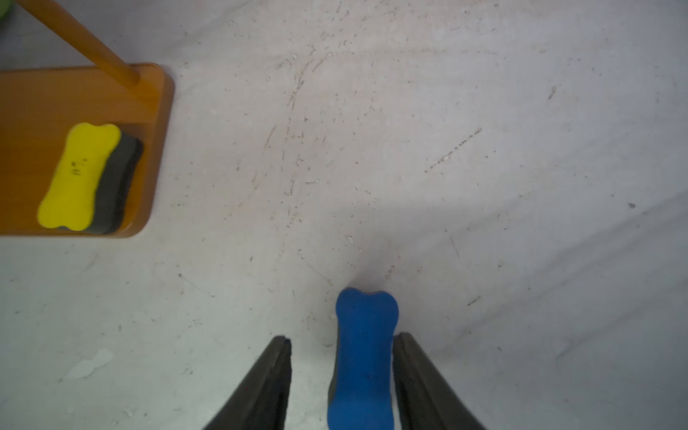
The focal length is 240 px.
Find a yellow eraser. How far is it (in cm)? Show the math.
Position in the image: (68, 205)
Edge pixels: (61, 226), (95, 126)
Size in pixels = sqrt((95 - 61)^2 + (226 - 126)^2) = 106 px
True size: about 6.6 cm
Distance from the camera = focal length * true size / size in pixels = 240 * 6.6 / 106 = 14.9 cm
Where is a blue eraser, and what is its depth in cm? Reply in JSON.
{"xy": [359, 408], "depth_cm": 12.8}
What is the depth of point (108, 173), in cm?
16.3
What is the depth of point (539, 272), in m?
0.158
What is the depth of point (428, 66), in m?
0.198
